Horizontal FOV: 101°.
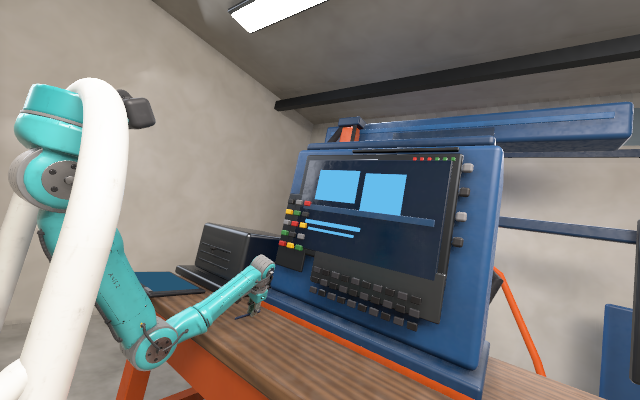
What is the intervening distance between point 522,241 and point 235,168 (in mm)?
3739

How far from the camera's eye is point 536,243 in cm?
290.4

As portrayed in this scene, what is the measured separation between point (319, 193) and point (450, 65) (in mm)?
2560

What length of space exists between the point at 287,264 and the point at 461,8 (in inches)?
98.25

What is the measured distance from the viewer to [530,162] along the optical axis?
3.089 m

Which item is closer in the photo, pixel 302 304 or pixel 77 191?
pixel 77 191

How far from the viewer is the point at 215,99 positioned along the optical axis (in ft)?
11.391

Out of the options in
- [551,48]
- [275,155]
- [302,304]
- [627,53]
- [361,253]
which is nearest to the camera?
[361,253]

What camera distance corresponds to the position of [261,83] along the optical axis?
4.026 metres

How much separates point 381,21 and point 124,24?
2535 millimetres

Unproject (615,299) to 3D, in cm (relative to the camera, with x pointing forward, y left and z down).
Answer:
(249.4, -280.6, 94.5)

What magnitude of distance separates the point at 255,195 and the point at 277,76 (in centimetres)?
179.0

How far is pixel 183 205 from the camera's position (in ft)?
10.692

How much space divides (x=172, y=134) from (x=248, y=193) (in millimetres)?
1333

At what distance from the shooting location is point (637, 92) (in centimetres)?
270.4

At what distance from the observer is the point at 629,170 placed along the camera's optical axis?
2623 millimetres

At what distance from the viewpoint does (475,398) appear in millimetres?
756

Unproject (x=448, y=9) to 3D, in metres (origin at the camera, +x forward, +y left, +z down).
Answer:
(2.217, -1.085, -1.608)

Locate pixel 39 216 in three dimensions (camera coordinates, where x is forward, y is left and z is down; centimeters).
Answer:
(49.3, 52.7, 3.1)

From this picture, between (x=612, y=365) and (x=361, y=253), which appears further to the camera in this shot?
(x=612, y=365)

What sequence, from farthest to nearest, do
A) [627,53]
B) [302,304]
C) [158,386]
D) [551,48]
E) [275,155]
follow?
1. [275,155]
2. [551,48]
3. [627,53]
4. [158,386]
5. [302,304]

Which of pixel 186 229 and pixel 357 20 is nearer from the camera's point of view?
pixel 357 20

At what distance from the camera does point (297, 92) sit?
407.7 centimetres
